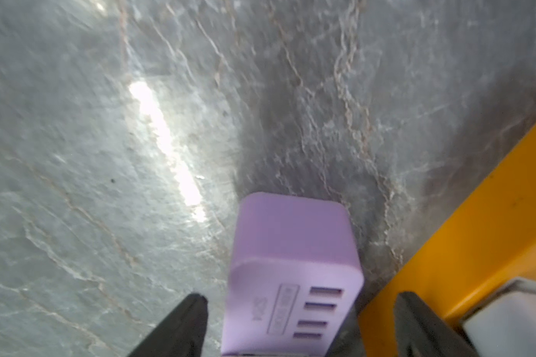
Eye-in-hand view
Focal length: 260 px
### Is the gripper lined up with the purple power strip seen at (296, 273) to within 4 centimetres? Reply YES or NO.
YES

